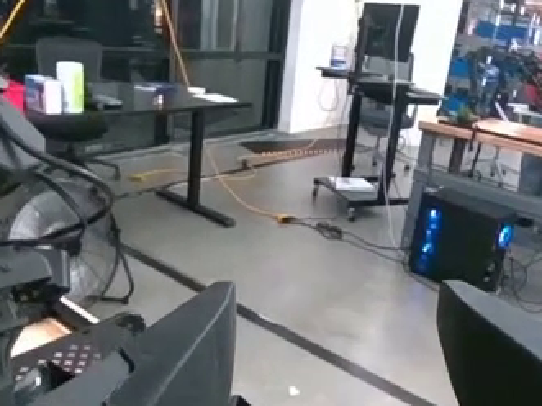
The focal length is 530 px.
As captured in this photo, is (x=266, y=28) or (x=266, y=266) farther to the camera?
(x=266, y=28)

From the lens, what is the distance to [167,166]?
14.405 ft

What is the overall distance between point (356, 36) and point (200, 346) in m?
3.668

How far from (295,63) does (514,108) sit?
294.0cm

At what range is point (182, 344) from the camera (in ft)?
0.249

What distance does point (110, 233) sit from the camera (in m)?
2.392

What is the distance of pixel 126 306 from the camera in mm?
2436

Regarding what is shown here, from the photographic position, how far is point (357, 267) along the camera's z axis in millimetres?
3058

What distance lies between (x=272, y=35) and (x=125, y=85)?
9.488 feet

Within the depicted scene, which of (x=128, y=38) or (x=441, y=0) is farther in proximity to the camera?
(x=441, y=0)

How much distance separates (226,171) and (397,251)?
1.757 meters

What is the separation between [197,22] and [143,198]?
6.615 feet

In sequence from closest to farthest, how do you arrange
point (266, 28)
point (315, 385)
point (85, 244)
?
1. point (315, 385)
2. point (85, 244)
3. point (266, 28)

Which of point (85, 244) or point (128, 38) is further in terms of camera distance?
point (128, 38)

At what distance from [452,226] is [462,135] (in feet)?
1.699

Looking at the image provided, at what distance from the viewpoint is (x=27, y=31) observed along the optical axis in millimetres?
3743

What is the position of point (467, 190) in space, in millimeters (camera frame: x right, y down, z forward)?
(1104, -68, 2930)

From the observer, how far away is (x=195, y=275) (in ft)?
9.158

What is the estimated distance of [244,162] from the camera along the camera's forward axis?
4.775 meters

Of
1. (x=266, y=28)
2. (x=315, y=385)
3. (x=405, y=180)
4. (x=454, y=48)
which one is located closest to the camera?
(x=315, y=385)

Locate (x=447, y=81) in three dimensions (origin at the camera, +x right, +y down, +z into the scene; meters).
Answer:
(1.641, -1.129, 4.854)

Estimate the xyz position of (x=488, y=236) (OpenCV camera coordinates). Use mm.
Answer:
(1131, 175, 2698)

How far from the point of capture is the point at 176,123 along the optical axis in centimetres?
494.4
